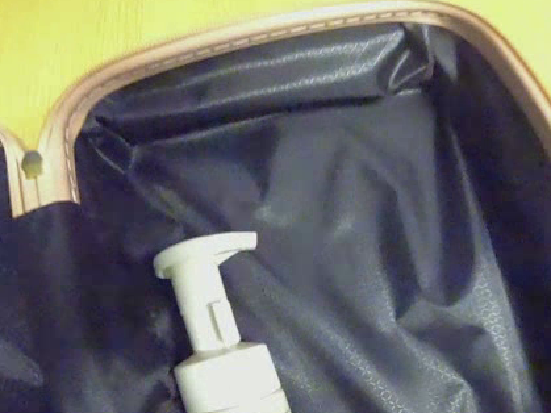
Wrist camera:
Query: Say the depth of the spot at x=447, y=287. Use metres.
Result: 0.203 metres
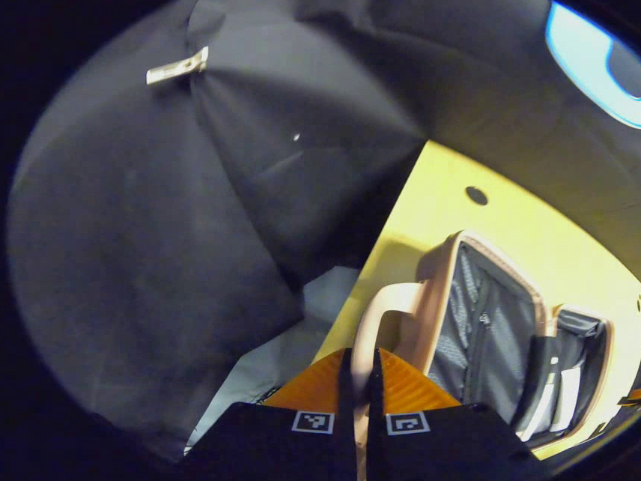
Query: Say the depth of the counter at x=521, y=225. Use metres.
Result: 0.377 metres
